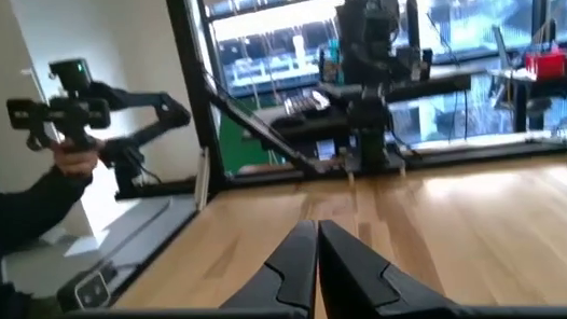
Operator: Tell me how far into the scene the surface at (134, 9) sits, measured from the camera.
Robot: 3.03m
Operator: The surface at (260, 31) from the surface at (557, 9), distance?
Robot: 2.62m
Operator: How far away does the surface at (13, 59) sit from the point where this was shot?
Robot: 2.33m
Operator: Is it the case that the surface at (51, 47) lies farther from the camera than the surface at (275, 13)?
Robot: no
Operator: Give me the range from the camera to the surface at (260, 31).
Robot: 3.41m
